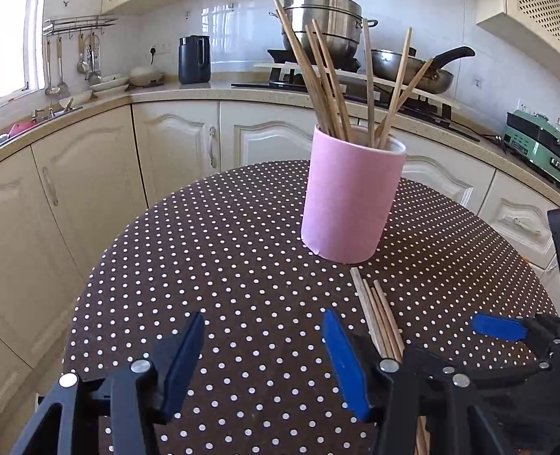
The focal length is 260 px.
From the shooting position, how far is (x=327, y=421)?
4.75 inches

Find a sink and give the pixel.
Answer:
(21, 128)

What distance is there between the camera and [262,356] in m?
0.15

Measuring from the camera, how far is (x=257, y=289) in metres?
0.20

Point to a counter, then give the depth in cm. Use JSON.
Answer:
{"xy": [176, 94], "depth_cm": 72.5}

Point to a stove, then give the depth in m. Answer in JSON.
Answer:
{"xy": [380, 102], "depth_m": 0.658}

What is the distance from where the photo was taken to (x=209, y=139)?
0.80m

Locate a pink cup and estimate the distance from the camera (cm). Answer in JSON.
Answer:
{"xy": [353, 195], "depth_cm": 19.7}

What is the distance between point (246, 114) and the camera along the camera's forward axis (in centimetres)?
70.5

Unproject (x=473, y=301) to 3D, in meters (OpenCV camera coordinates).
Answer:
(0.204, 0.071, 0.207)

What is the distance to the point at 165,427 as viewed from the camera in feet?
0.34

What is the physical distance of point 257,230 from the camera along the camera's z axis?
0.27 metres

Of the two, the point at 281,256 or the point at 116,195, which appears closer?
the point at 281,256

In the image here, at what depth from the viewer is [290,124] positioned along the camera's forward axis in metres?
0.68

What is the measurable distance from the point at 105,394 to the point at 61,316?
40.45 inches

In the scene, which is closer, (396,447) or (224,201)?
(396,447)

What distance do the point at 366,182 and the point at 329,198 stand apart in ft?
0.11

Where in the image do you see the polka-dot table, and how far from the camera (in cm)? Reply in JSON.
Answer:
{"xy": [243, 262], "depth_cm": 22.4}

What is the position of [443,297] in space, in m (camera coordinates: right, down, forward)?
(0.161, 0.064, 0.210)

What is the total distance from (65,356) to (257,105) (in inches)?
28.16

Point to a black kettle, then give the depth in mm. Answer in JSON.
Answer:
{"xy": [194, 59], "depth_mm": 895}

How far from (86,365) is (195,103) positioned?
2.612ft

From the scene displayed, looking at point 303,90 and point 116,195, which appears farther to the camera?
point 116,195
